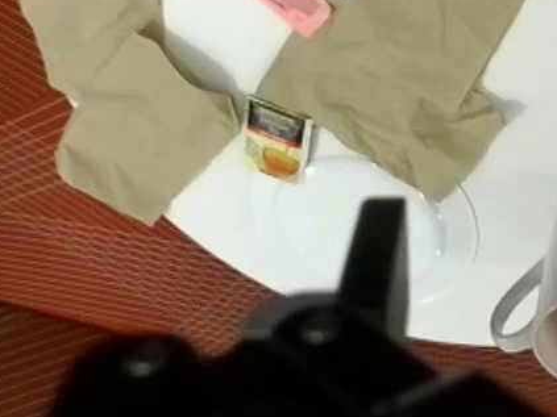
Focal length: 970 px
Q: depth from camera for the tea packet at [277, 141]
In cm, please. Leave out the unit.
A: 73.6
Q: depth from camera for the smaller plate at [460, 241]
In cm, please. Leave out the unit.
A: 74.8
Q: depth from camera for the spot at [528, 180]
In cm, please. Leave out the unit.
A: 69.4
Q: depth from camera for the spot at [258, 41]
In cm, please. Leave out the unit.
A: 69.7
Q: depth from camera for the spot at [437, 291]
In cm, please. Leave out the unit.
A: 79.2
Q: depth from camera for the spot at [277, 192]
In cm, please. Leave out the unit.
A: 77.6
Q: depth of the spot at [354, 162]
In cm, please. Leave out the unit.
A: 73.0
